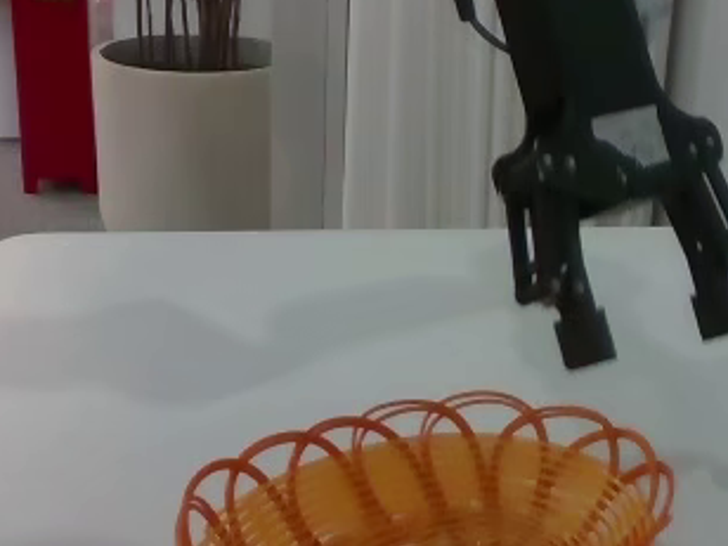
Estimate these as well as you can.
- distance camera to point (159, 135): 97 inches
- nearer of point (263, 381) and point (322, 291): point (263, 381)
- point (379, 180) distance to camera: 83 inches
